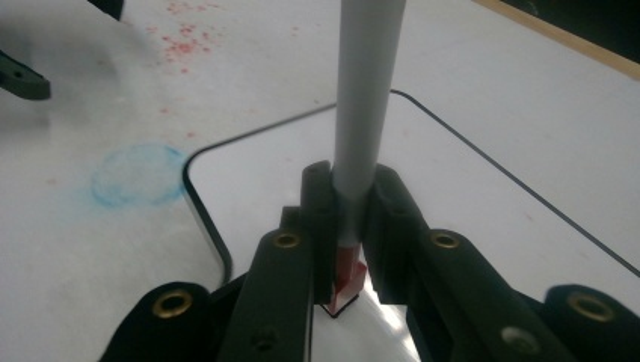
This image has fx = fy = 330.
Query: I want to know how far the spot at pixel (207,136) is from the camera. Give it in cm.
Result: 19.1 centimeters.
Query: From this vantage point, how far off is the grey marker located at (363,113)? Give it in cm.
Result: 7.3 centimeters.
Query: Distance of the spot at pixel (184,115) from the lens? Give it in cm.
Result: 20.1 centimeters.
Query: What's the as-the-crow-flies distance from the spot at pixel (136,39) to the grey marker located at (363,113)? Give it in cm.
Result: 25.2 centimeters.
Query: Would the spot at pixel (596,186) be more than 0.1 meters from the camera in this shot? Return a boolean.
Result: True
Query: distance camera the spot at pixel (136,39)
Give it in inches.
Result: 9.9 inches.
